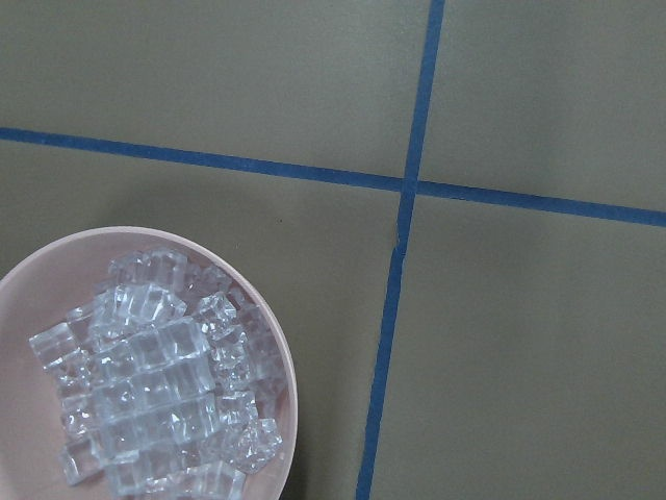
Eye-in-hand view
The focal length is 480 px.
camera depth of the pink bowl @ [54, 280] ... 30.1 cm
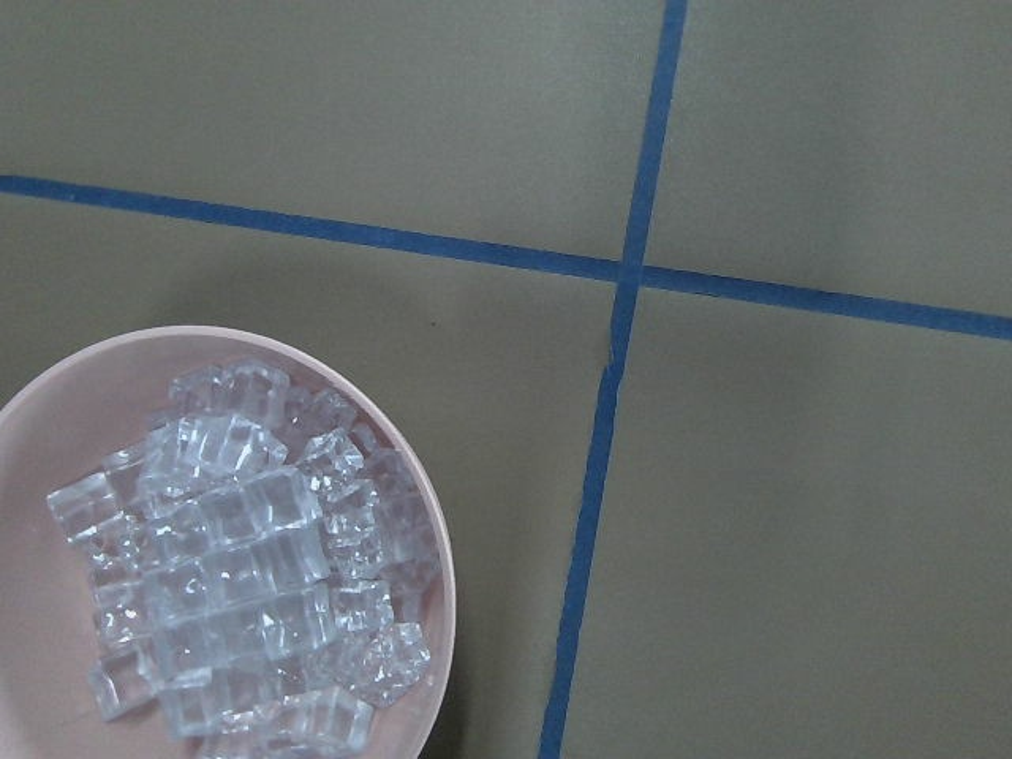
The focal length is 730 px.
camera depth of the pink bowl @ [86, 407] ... 29.9 cm
